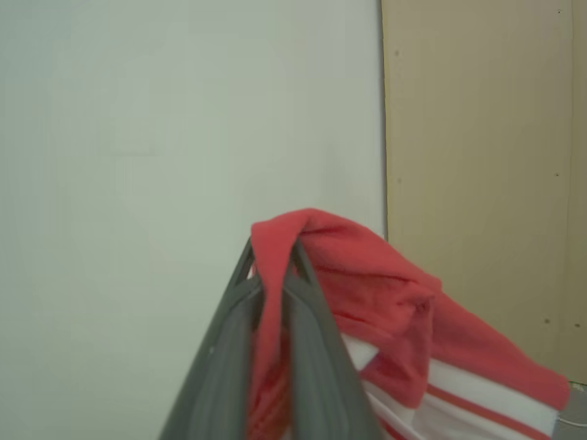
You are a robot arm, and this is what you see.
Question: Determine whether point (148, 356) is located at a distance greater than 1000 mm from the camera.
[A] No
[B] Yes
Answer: [A]

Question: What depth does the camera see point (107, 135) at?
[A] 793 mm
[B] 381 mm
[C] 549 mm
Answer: [B]

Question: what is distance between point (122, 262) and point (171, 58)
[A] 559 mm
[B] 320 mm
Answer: [B]

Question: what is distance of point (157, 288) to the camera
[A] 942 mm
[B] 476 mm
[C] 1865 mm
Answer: [B]

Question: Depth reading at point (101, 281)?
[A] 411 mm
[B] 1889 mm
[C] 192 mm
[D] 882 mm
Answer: [A]

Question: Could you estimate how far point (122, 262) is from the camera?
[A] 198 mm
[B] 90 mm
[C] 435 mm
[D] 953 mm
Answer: [C]

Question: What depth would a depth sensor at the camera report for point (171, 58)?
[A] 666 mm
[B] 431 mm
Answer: [B]

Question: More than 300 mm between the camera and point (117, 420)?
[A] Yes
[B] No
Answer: [A]

